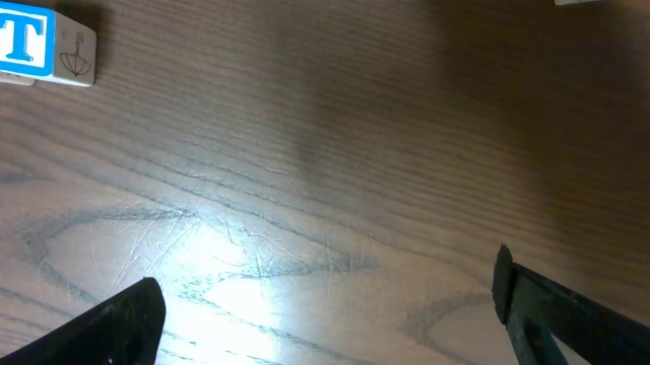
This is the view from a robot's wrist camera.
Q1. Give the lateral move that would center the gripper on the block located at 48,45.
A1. Approximately 124 mm to the left.

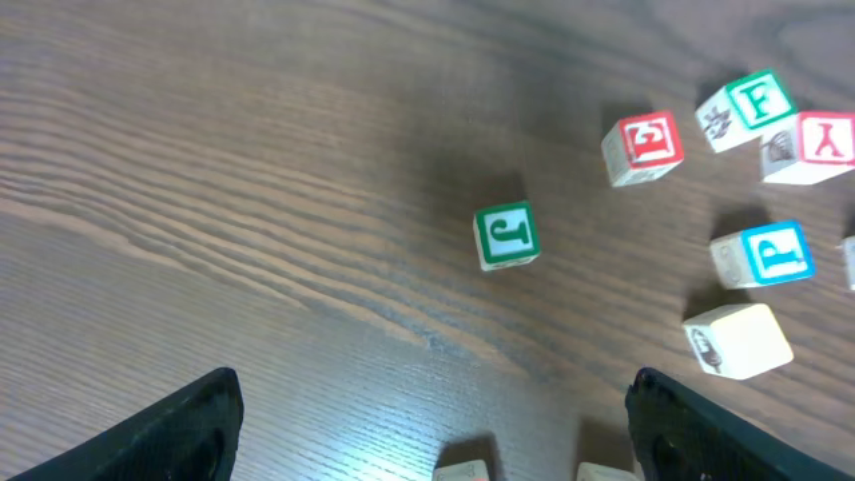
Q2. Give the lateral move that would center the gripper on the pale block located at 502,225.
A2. Approximately 39 mm to the right.

